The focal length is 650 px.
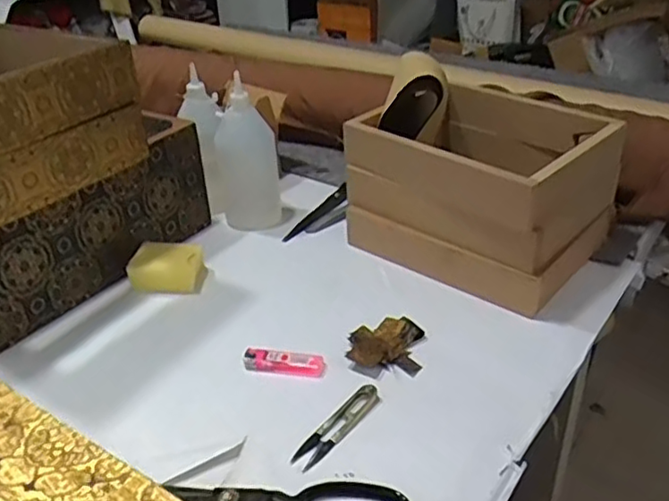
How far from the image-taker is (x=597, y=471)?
4.781 ft

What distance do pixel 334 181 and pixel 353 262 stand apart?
0.677 feet

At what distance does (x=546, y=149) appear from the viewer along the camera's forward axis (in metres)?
0.769

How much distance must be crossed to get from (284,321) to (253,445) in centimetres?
16.5

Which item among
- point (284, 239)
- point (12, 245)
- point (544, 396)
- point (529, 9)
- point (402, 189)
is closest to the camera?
point (544, 396)

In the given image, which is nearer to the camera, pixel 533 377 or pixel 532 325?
pixel 533 377

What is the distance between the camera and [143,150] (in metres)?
0.692

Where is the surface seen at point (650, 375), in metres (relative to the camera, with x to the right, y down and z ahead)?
(0.730, 0.288, 1.497)

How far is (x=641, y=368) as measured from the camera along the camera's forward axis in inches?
59.26

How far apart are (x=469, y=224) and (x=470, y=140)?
0.200m

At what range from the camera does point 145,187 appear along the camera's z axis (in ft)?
2.459

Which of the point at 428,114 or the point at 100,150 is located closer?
the point at 100,150

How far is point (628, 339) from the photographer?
1531 mm

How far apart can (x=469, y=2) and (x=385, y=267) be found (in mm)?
1795

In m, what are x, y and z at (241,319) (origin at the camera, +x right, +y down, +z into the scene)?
(-0.099, 0.074, 0.690)

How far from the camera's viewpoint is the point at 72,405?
1.930ft

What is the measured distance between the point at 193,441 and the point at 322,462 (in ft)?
0.387

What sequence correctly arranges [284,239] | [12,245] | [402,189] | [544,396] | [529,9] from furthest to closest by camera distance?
[529,9]
[284,239]
[402,189]
[12,245]
[544,396]

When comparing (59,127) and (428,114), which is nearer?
(59,127)

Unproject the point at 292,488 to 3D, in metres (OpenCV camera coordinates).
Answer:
(-0.032, 0.184, 0.500)

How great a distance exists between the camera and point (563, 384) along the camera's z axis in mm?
577

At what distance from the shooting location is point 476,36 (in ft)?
7.530

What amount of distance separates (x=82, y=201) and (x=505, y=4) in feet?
6.575
